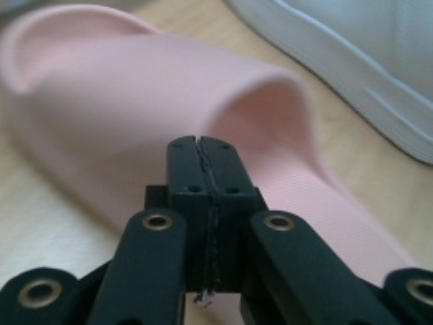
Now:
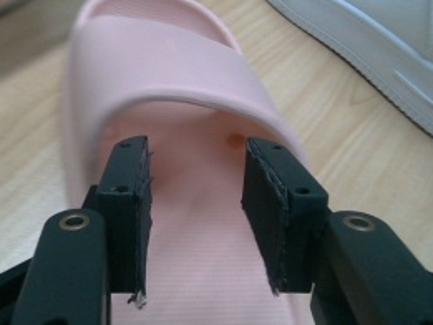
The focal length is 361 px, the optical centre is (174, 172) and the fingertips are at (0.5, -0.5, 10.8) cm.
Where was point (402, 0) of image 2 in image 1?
[369, 20]
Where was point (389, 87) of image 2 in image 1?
[361, 103]
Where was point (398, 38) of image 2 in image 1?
[368, 57]
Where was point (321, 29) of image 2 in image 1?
[294, 47]
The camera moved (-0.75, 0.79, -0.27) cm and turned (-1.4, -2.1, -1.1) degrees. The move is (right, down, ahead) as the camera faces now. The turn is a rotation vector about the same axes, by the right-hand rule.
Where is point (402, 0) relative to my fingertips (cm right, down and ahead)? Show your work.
Match in image 1: (369, 20)
Lens distortion: small, but the point shifts too little to triangulate reliably
Depth by eye ≈ 21.8 cm
Right of the camera ≈ 13.9 cm
Down from the camera ≈ -10.5 cm
From the fingertips = (right, down, depth) - fingertips = (13.9, -10.5, 21.8) - (0.5, -0.5, 10.8) = (13.4, -10.0, 11.0) cm
Between the fingers? no
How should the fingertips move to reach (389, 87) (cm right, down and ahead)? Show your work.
Match in image 1: (361, 103)
Lens distortion: small
With the camera's turn undone = (361, 103) rotated by (1.4, 2.1, 1.1) degrees = (381, 96)
Shift in y = 96 - 87 = 9 px, too small to triangulate
Depth by eye ≈ 24.6 cm
Right of the camera ≈ 14.8 cm
Down from the camera ≈ -5.9 cm
From the fingertips = (right, down, depth) - fingertips = (14.8, -5.9, 24.6) - (0.5, -0.5, 10.8) = (14.3, -5.4, 13.8) cm
Between the fingers? no
